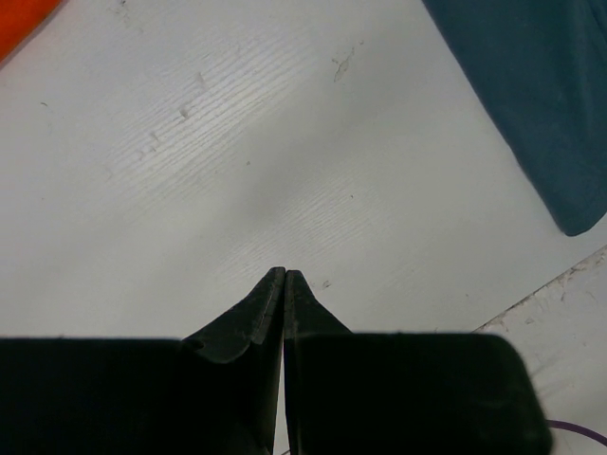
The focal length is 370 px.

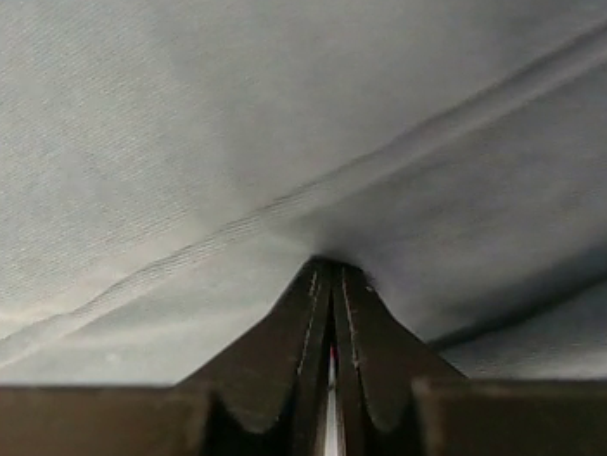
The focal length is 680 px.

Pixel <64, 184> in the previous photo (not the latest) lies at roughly 29.2 cm from the camera.
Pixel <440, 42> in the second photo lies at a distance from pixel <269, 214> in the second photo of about 5.6 cm.
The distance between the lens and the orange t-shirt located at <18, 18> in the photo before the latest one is 24.6 cm.
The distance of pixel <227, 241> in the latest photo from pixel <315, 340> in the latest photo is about 5.5 cm.
